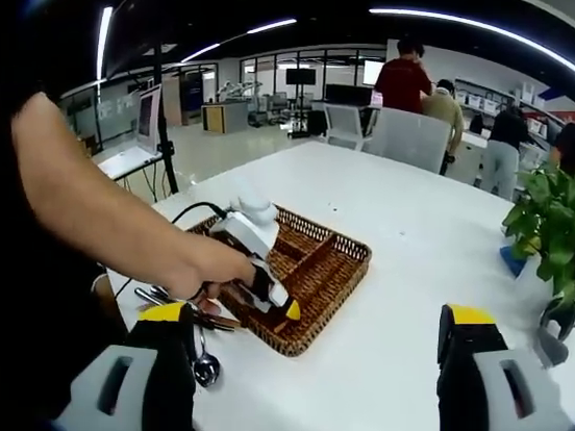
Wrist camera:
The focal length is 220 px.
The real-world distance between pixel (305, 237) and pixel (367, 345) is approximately 0.3 m.
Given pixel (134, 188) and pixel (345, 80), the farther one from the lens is pixel (345, 80).
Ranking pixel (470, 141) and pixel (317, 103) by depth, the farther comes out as pixel (317, 103).
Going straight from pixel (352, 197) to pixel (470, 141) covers 2.5 m.
